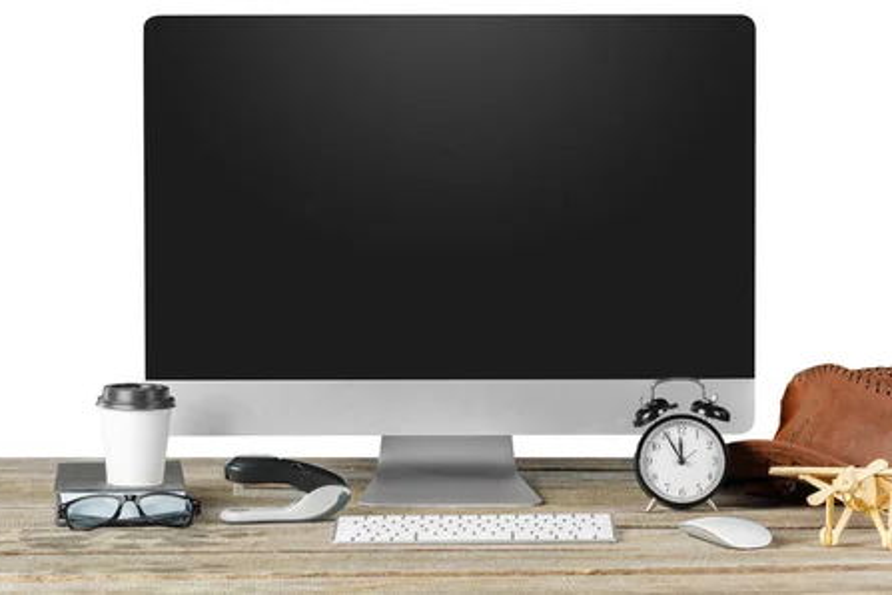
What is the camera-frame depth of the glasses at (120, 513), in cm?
260.5
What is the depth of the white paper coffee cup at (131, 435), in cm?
274.8
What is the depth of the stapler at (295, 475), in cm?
279.3
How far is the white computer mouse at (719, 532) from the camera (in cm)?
249.0
